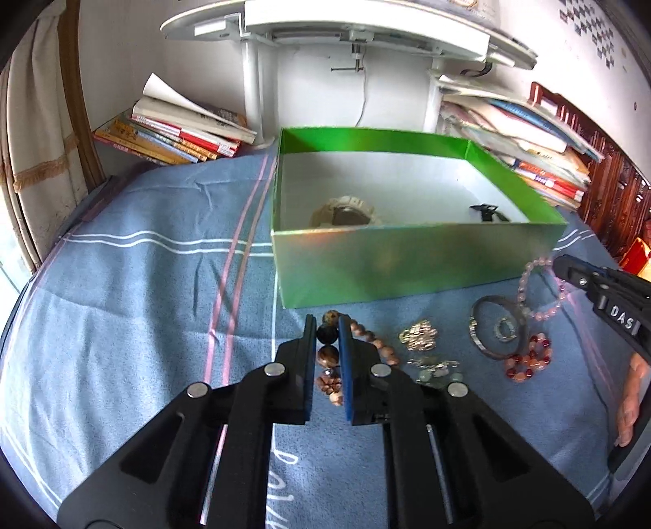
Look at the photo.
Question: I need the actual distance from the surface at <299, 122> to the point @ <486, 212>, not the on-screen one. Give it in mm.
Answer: Approximately 413 millimetres

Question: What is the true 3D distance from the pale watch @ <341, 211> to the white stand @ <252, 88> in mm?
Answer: Approximately 329 millimetres

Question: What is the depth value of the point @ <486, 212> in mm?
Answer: Approximately 244 millimetres

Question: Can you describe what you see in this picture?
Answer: A black gripper reaches over a cloth-covered table holding an open box, several bracelets and other jewellery, with stacks of books and papers behind.

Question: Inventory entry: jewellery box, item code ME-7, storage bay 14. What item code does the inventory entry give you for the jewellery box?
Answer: The item code is ME-7.

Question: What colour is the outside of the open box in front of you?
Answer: The outside of the box is green.

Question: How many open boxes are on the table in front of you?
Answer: There is one open box on the table.

